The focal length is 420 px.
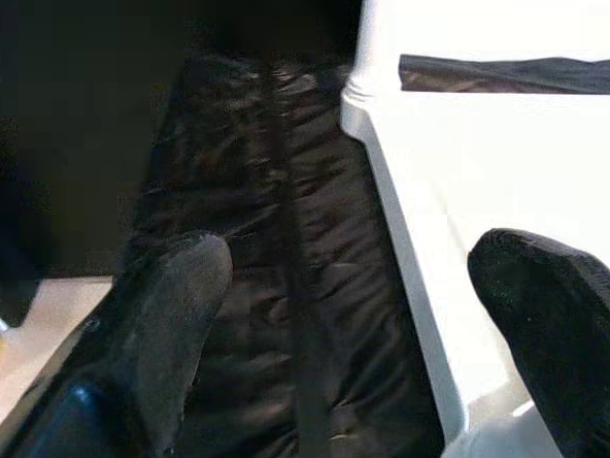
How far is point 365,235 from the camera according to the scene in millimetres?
289

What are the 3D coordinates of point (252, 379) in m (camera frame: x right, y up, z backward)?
(-0.026, -0.076, -0.211)

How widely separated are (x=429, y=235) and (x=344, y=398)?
11.9 centimetres

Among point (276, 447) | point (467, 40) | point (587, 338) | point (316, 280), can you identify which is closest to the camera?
point (587, 338)

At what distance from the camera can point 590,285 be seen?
66 millimetres

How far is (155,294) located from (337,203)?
0.254m

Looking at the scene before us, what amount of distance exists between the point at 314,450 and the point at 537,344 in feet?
0.464

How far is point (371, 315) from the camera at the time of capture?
0.783 feet

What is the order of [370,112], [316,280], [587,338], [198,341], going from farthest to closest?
[370,112], [316,280], [198,341], [587,338]

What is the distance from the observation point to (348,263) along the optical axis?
26.9cm

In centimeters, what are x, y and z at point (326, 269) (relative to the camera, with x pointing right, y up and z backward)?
(1.4, -2.6, -26.5)

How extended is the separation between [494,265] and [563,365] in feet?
0.097

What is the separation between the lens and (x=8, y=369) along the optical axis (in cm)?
80.8

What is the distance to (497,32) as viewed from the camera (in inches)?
20.74

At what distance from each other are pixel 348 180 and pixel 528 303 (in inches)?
10.49

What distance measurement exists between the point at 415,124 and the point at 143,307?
0.353 m

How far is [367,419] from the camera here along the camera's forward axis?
0.197 meters

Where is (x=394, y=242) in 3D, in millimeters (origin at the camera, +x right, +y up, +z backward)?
(60, -10, -279)

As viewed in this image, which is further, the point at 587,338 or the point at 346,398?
the point at 346,398

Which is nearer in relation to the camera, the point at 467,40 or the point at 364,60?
the point at 364,60

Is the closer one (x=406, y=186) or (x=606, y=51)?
(x=406, y=186)

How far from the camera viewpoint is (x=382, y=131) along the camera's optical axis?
357 mm

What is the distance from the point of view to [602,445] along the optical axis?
0.061 metres
